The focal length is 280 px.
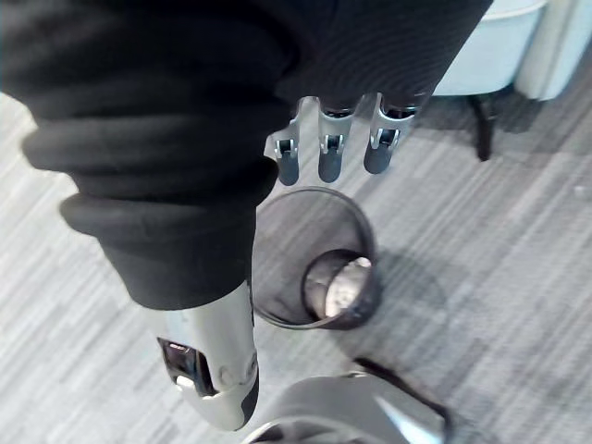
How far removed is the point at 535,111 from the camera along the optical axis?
61.1cm

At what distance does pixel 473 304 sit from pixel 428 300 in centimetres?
7.4

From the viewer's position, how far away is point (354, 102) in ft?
0.406

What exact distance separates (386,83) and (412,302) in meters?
0.560

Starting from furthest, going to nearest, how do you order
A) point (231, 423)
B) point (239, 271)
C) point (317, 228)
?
1. point (317, 228)
2. point (231, 423)
3. point (239, 271)

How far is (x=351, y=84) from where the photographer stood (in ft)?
0.217

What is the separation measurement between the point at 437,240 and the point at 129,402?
81.3 centimetres

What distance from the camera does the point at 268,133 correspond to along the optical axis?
54 millimetres

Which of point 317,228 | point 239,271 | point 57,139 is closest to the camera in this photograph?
point 57,139

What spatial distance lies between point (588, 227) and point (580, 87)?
13.32 inches

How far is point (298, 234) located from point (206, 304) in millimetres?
640

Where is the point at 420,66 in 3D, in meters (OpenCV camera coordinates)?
(0.030, -0.038, 0.064)

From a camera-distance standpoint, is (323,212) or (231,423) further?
(323,212)

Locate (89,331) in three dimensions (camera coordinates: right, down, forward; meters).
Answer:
(-0.591, 0.296, 0.828)

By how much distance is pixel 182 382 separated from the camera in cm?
7.9

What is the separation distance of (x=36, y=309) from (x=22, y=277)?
0.705 feet

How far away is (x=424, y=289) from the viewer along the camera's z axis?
55.5 cm

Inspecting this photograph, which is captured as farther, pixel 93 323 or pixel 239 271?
pixel 93 323

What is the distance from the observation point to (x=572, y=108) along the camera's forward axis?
0.584 meters

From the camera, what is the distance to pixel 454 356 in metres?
0.497

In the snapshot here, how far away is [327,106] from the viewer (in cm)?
12.9

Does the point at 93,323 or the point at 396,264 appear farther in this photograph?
the point at 93,323

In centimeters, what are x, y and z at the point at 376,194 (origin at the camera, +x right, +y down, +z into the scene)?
(21.3, -9.0, 67.1)
